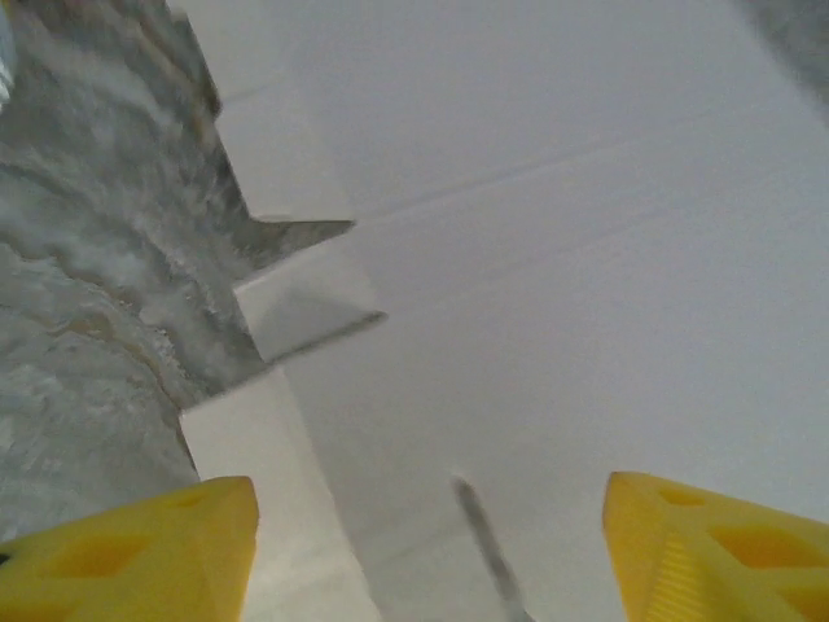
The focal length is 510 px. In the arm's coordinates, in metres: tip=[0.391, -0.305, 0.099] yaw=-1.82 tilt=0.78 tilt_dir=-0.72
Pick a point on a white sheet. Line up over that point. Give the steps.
White sheet: pixel (557, 233)
Spot straight below the gripper: (331, 473)
Error right in the picture ≈ 0.089 m
Error up in the picture ≈ 0.092 m
Picture right, in the arm's axes = (cos(yaw), sin(yaw)) = (cos(-1.82), sin(-1.82)) = (-0.247, -0.969)
Picture up, in the arm's axes = (-sin(yaw), cos(yaw)) = (0.969, -0.247)
Move = error right × picture right + error up × picture up = 0.089 × (-0.247, -0.969) + 0.092 × (0.969, -0.247) = (0.067, -0.109) m
Goal = tip + move = (0.391, -0.305) + (0.067, -0.109) = (0.458, -0.414) m
Length of the move = √(0.067² + (-0.109)²) = 0.128 m
Lined up before moving (within 0.02 m)? 0.128 ≥ 0.02, so no
